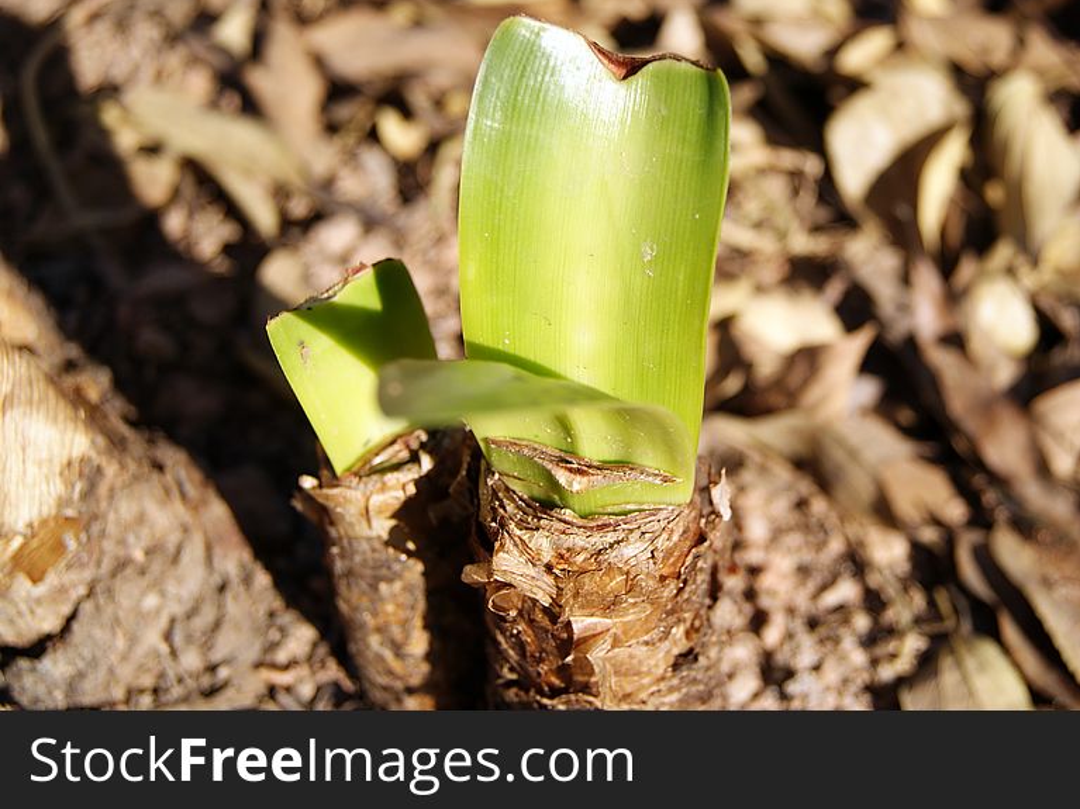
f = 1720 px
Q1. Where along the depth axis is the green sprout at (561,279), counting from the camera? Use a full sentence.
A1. From the lens, the green sprout at (561,279) is about 33.7 centimetres away.

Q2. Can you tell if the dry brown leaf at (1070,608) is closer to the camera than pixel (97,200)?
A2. Yes.

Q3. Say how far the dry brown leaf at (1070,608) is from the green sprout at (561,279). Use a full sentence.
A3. Going straight from the dry brown leaf at (1070,608) to the green sprout at (561,279) covers 21.1 centimetres.

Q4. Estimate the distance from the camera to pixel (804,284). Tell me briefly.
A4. From the lens, pixel (804,284) is about 54.9 centimetres away.

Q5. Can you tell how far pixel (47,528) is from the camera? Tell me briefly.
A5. The camera is separated from pixel (47,528) by 38.9 centimetres.

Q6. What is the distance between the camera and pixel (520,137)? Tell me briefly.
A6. The depth at pixel (520,137) is 33.3 centimetres.

